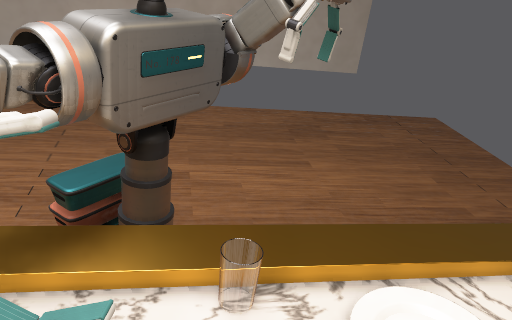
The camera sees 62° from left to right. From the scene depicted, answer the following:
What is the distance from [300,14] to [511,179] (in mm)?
3737

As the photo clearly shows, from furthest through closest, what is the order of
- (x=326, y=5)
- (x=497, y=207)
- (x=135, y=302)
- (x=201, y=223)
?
1. (x=326, y=5)
2. (x=497, y=207)
3. (x=201, y=223)
4. (x=135, y=302)

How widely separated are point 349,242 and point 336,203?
2143 millimetres

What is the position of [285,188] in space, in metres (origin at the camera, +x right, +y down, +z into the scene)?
(0.215, 0.207, 3.110)

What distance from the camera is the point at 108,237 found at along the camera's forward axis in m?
0.813

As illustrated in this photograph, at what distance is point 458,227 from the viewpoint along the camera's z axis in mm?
997

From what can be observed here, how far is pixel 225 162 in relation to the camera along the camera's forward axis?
3383 mm

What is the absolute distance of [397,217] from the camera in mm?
2921

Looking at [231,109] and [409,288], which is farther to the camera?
[231,109]

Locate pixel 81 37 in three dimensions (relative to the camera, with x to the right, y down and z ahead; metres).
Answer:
(-0.335, -0.235, 0.821)

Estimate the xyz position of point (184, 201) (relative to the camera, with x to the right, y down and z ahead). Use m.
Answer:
(-0.467, 0.271, 2.790)

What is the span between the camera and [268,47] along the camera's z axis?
6438 mm

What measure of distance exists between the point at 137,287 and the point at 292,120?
12.518 feet

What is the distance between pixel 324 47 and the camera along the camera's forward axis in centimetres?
86.0

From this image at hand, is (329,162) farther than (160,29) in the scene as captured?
Yes

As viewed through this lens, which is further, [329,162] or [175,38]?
[329,162]

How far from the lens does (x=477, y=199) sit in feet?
10.855

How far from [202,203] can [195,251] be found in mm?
2005

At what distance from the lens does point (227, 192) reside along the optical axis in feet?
9.712

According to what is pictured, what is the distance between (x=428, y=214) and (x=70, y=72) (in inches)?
108.92

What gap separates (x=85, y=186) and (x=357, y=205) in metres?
2.149

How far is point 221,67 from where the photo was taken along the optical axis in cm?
118.9

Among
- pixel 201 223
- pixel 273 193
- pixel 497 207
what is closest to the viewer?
pixel 201 223
